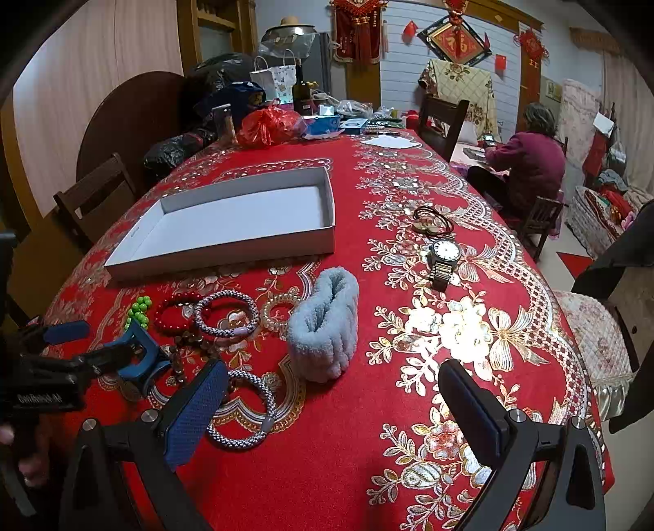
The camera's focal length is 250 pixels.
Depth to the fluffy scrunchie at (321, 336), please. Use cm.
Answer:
14.9 centimetres
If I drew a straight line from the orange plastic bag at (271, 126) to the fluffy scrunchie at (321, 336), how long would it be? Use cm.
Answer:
78.5 centimetres
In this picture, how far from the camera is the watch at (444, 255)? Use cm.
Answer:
24.7 centimetres
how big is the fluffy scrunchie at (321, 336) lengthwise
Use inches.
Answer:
3.3 inches
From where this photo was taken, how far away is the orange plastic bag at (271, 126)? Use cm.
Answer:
67.4 centimetres
